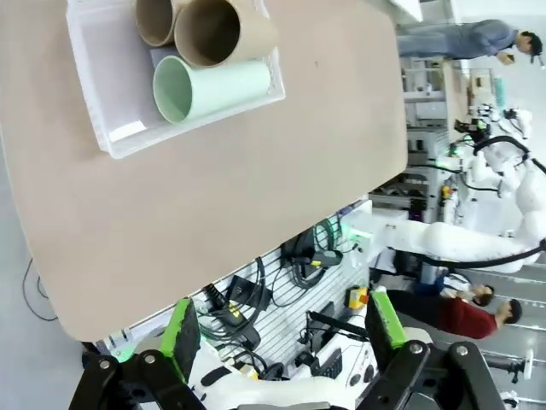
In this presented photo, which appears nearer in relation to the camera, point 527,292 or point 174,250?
point 174,250

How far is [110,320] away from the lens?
1.266ft

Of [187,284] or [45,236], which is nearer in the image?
[45,236]

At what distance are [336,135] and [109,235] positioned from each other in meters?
0.67

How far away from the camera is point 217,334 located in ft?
2.33

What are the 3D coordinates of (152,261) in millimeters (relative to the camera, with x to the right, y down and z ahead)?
(-171, 75, 438)

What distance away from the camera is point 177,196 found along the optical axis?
46.5 centimetres

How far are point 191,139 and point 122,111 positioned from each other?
0.13 m

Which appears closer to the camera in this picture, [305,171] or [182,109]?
[182,109]

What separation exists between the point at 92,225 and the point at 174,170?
0.15 meters

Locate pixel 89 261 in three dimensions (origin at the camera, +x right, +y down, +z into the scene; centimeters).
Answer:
(-23.4, 6.6, 36.0)

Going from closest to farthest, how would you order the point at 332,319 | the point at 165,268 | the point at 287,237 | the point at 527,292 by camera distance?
the point at 165,268 < the point at 287,237 < the point at 332,319 < the point at 527,292

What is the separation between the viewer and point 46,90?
0.29 metres

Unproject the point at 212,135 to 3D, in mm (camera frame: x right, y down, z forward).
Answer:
(-90, -129, 507)

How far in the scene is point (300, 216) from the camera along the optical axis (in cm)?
74.1

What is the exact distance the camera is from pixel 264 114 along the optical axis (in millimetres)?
602

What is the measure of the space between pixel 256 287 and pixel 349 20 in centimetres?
85.0

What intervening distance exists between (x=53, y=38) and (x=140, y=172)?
226 mm

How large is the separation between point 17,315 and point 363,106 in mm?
1450

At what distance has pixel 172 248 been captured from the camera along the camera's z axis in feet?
1.53

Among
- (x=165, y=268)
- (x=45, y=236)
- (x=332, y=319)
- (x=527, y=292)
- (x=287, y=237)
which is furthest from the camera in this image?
(x=527, y=292)

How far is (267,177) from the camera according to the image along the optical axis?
2.060 ft

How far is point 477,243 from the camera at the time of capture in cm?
105.3
